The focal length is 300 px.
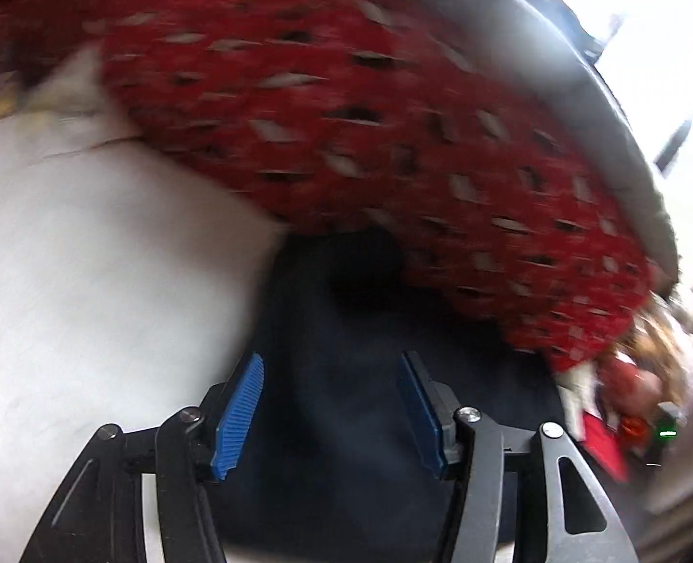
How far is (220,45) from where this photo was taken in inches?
8.03

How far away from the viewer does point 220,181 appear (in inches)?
12.46

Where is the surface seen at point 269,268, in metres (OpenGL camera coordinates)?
(-0.076, 0.013, -0.288)

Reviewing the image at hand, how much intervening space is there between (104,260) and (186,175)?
0.511 feet

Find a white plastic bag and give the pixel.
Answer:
(69, 90)

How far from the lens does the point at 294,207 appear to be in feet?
1.099

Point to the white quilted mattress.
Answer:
[79, 263]

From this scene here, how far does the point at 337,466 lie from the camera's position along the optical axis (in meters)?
0.167

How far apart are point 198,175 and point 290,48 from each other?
182 millimetres

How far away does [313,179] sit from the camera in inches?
12.15

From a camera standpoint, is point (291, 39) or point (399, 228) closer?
point (291, 39)

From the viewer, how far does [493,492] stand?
48 millimetres

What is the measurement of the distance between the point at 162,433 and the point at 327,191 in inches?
11.57

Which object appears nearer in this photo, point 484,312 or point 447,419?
point 447,419

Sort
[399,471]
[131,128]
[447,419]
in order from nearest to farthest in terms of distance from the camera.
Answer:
[447,419]
[399,471]
[131,128]

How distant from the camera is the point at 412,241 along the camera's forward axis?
352 millimetres

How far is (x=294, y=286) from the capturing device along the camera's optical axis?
251 millimetres

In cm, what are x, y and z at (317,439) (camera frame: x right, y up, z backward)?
(-1.9, -10.3, -17.4)

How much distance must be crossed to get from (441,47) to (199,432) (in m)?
0.304
